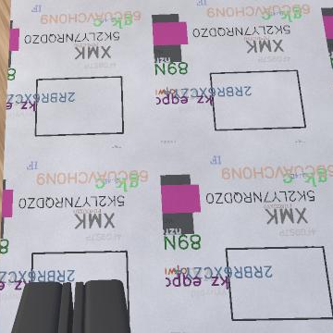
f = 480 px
Going 5 centimetres along the direction the fingers point: short of the sheet of paper near x=207, y=161 still?
Options: Yes | No
Answer: Yes
If you want to line up with the sheet of paper near x=207, y=161, is it a left or a right move?
Options: right | left
Answer: right
